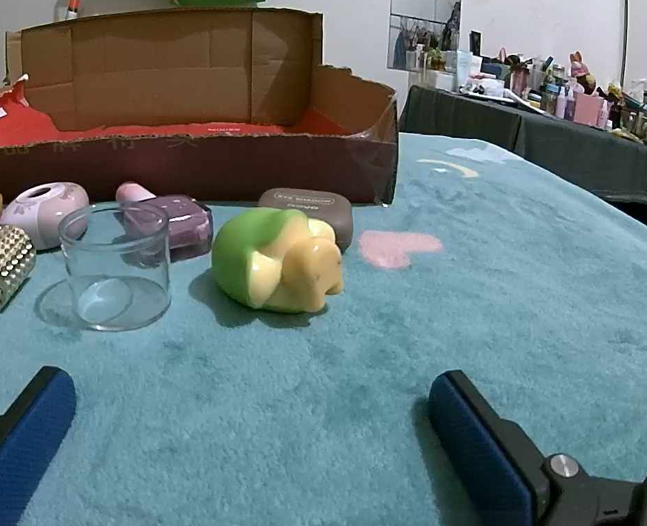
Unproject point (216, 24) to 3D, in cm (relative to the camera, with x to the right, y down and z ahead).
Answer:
(-11.0, -26.5, 40.8)

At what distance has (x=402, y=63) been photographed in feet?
4.703

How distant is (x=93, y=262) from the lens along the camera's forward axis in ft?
0.380

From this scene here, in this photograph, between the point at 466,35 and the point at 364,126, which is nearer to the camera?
the point at 364,126

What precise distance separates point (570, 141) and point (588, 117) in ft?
2.003

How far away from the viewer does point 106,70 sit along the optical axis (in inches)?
15.82

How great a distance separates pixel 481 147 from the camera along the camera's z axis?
52.1cm

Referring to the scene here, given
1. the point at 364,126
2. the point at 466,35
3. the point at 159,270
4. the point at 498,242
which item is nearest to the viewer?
the point at 159,270

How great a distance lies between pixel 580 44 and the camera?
152.0cm

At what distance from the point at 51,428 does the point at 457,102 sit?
127.6 cm

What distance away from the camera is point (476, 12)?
1.381 m

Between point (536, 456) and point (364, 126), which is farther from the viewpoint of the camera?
point (364, 126)

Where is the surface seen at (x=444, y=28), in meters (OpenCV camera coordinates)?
(0.494, -0.874, 1.399)

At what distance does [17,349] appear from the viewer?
11.0 cm

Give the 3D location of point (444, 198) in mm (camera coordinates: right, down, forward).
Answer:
(88, -45, 295)

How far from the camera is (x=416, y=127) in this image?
4.721ft

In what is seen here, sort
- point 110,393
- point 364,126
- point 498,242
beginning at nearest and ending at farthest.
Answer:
point 110,393
point 498,242
point 364,126

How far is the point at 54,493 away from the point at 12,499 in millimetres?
12

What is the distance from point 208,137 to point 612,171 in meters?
1.246

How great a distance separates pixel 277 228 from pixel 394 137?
5.22 inches

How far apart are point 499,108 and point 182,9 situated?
0.887 metres

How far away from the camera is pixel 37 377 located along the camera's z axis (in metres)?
0.084

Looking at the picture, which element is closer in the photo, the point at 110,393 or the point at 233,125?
the point at 110,393
